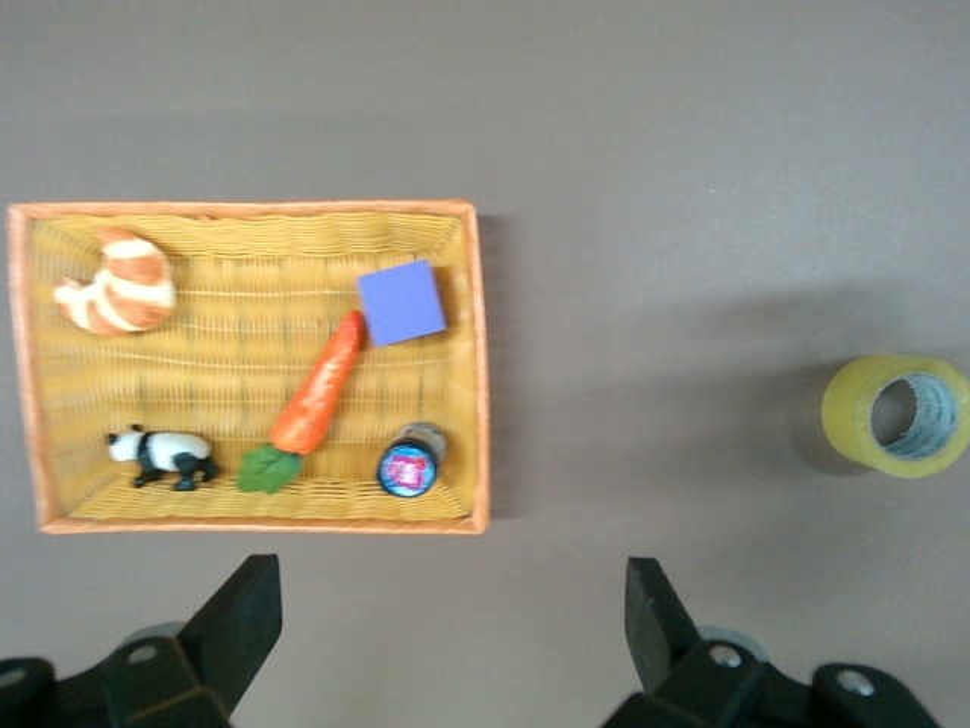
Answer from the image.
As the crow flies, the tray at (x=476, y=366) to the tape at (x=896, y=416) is 41.4 centimeters.
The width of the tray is 27.6 centimeters.
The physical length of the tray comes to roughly 40.2 centimeters.
